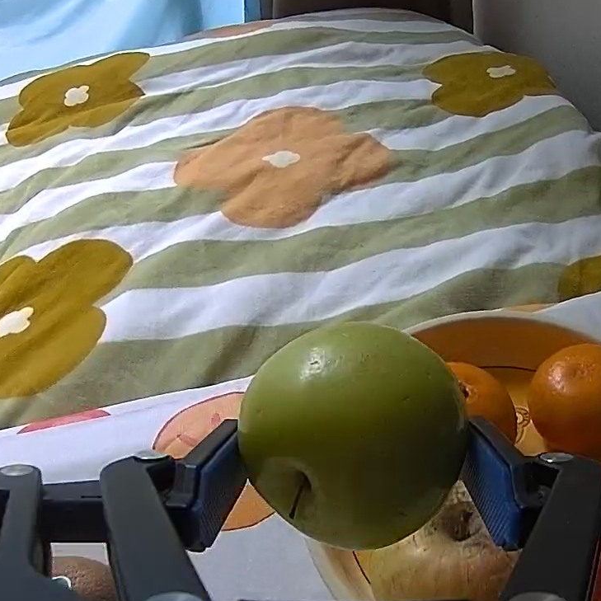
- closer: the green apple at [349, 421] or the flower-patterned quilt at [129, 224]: the green apple
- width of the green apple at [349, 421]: 5 cm
